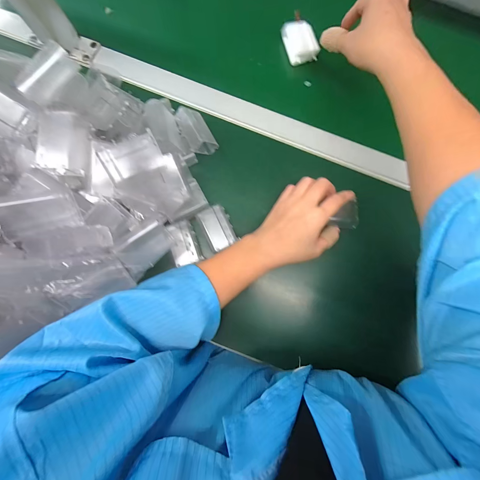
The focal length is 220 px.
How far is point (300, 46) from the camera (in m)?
0.336
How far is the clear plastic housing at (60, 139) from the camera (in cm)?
21.8
